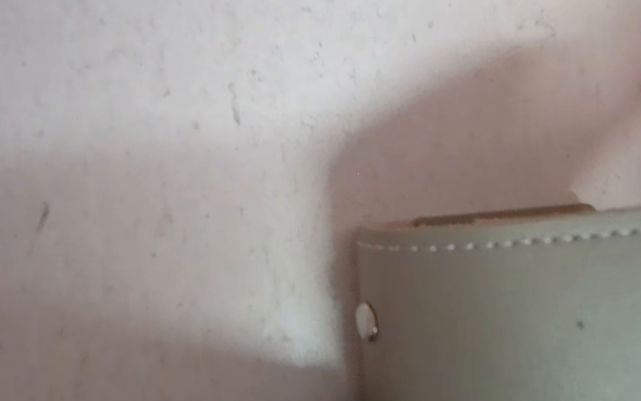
- If you stretched a string from the surface at <125, 200> straight to the surface at <289, 373>, how long would it be, in centimeters?
- 4.1 centimetres
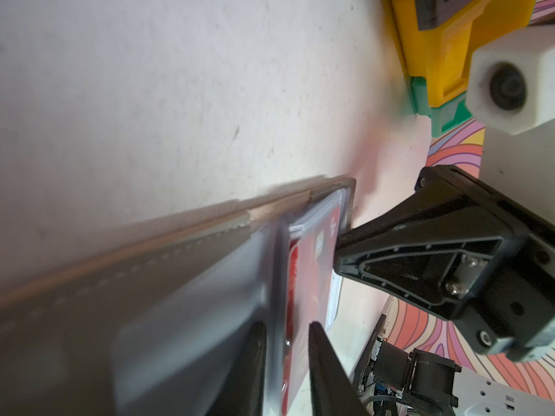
- If you stretched a string from the surface at <484, 390> straight to the surface at <27, 143>, how long would it be, in centimeters?
- 50.8 centimetres
